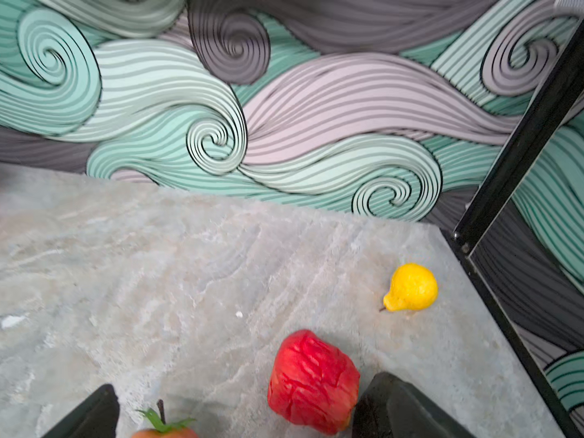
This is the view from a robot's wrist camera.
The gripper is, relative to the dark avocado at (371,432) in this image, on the left.
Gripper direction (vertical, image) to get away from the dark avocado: up.
